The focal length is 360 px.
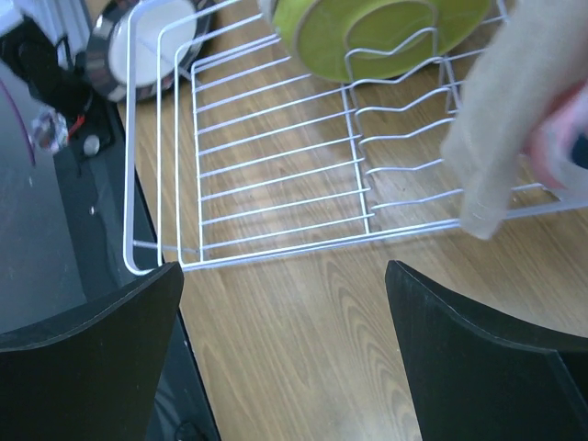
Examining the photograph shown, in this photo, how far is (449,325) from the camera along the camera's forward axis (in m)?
0.09

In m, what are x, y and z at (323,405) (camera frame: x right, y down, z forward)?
(0.027, 0.181, 0.354)

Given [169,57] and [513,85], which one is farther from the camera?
[169,57]

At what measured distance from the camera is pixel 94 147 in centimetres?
52.7

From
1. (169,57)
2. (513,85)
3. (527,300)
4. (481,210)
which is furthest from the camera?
(169,57)

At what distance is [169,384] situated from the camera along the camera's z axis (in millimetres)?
411

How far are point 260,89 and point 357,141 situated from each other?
0.15 m

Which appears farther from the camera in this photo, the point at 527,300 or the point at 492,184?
the point at 527,300

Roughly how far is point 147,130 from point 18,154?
0.26 metres

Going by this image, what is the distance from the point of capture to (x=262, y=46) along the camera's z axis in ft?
1.54

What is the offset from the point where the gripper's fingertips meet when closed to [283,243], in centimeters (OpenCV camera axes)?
(-0.8, 0.4, 25.4)

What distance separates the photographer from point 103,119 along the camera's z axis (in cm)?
53.4

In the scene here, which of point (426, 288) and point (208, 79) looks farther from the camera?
point (208, 79)

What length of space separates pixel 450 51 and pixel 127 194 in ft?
1.19

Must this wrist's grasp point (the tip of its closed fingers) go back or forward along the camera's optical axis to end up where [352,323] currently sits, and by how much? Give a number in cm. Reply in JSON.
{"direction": "forward", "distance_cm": 21.4}

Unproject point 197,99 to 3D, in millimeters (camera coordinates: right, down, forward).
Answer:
(-134, -166, 487)

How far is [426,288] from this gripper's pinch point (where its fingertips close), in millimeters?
61

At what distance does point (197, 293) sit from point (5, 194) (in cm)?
40.2

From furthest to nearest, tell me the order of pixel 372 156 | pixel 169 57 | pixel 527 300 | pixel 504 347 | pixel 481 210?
pixel 169 57
pixel 372 156
pixel 527 300
pixel 481 210
pixel 504 347

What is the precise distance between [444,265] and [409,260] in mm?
33

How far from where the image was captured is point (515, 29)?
0.14 metres

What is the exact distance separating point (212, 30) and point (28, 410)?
53.9cm

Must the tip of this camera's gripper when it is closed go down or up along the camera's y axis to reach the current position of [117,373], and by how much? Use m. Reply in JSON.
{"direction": "down", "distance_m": 0.021}

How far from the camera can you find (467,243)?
1.133ft

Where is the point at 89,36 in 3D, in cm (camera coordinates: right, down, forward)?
(-32.6, -29.3, 56.1)

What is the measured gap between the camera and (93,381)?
3.39 inches

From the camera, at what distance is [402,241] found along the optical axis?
364mm
